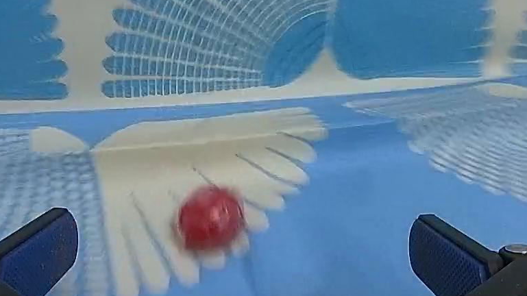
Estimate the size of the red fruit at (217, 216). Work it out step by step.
True size: about 3.1 cm
Edge pixels: (177, 223), (243, 212)
Size in the image = sqrt((243 - 177)^2 + (223 - 212)^2) = 67 px
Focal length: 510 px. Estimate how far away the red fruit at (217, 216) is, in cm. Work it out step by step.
Distance from the camera = focal length * true size / size in the image = 510 * 3.1 / 67 = 23.6 cm
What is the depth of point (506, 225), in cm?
23.3
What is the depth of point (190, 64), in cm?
30.6
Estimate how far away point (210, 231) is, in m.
0.222
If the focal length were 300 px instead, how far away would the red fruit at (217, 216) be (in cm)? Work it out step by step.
Distance from the camera = focal length * true size / size in the image = 300 * 3.1 / 67 = 13.9 cm
